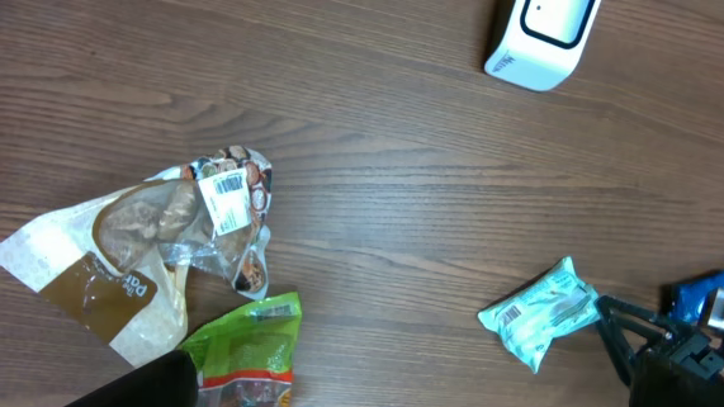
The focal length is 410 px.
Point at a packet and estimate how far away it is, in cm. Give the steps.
Pixel: (550, 310)
Opposite edges: (505, 344), (587, 284)
Size in pixels = √((587 − 505)² + (344 − 284)²) = 102 px
Actual size ≈ 11.6 cm
Distance from the camera = focal length × actual size ÷ size in pixels = 410 × 11.6 ÷ 102 = 46.6 cm
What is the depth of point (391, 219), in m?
0.443
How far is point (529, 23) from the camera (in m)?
0.414
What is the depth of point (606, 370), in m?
0.509
